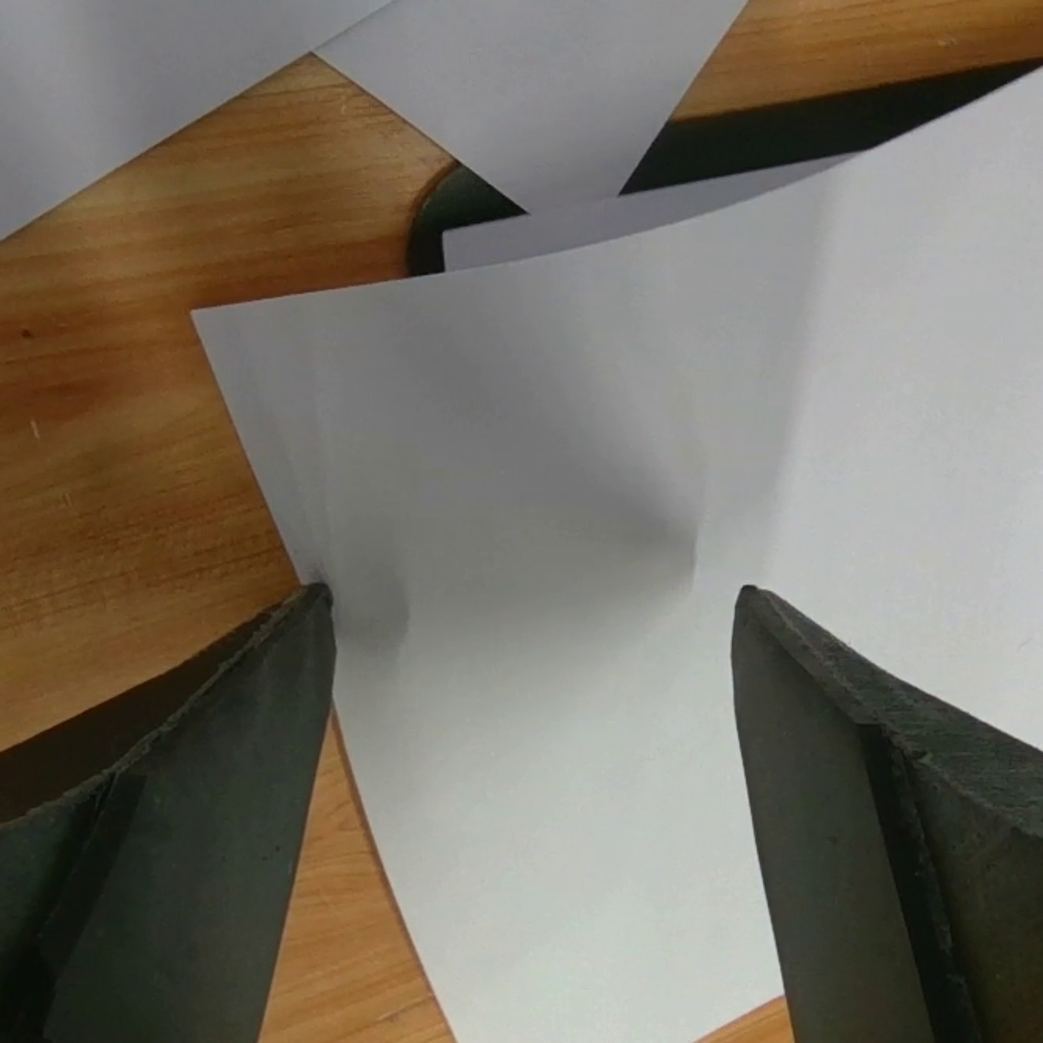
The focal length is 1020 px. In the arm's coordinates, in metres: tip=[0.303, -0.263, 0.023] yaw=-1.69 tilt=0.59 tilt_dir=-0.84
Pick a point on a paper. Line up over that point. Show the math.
Paper: pixel (537, 55)
Going straight down, the gripper lands at: (488, 569)
Gap right in the image ≈ 0.006 m
Gap up in the image ≈ 0.076 m
Image right, in the arm's axes = (cos(yaw), sin(yaw)) = (cos(-1.69), sin(-1.69)) = (-0.119, -0.993)
Image up, in the arm's axes = (-sin(yaw), cos(yaw)) = (0.993, -0.119)
Move = gap right * image right + gap up * image up = 0.006 * (-0.119, -0.993) + 0.076 * (0.993, -0.119) = (0.075, -0.015) m
Target = tip + move = (0.303, -0.263) + (0.075, -0.015) = (0.378, -0.278) m
Distance to move = sqrt(0.075^2 + (-0.015)^2) = 0.076 m
Lined up already (within 0.02 m)? 0.076 >= 0.02, so no
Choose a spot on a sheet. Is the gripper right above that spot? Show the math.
Sheet: pixel (1037, 391)
Going straight down, the gripper lands at: (488, 569)
Gap right in the image ≈ 0.115 m
Gap up in the image ≈ 0.015 m
Image right, in the arm's axes = (cos(yaw), sin(yaw)) = (cos(-1.69), sin(-1.69)) = (-0.119, -0.993)
Image up, in the arm's axes = (-sin(yaw), cos(yaw)) = (0.993, -0.119)
Move = gap right * image right + gap up * image up = 0.115 * (-0.119, -0.993) + 0.015 * (0.993, -0.119) = (0.001, -0.116) m
Target = tip + move = (0.303, -0.263) + (0.001, -0.116) = (0.304, -0.379) m
Distance to move = sqrt(0.001^2 + (-0.116)^2) = 0.116 m
Lined up (within 0.02 m)? 0.116 >= 0.02, so no
